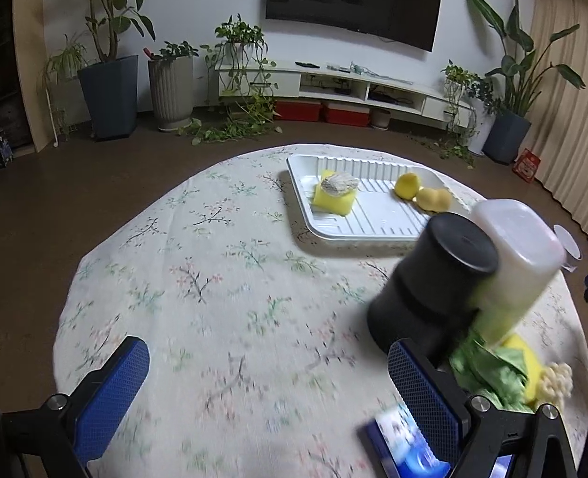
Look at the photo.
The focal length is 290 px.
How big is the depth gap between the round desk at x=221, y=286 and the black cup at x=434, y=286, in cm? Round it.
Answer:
Approx. 8cm.
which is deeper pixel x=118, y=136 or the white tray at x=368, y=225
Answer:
Pixel x=118, y=136.
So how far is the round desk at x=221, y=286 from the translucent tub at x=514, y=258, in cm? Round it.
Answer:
Approx. 26cm.
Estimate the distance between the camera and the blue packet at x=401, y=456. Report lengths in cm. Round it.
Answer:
Approx. 15cm.
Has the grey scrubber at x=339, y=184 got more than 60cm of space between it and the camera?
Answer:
No.
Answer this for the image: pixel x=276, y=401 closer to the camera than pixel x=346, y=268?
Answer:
Yes.
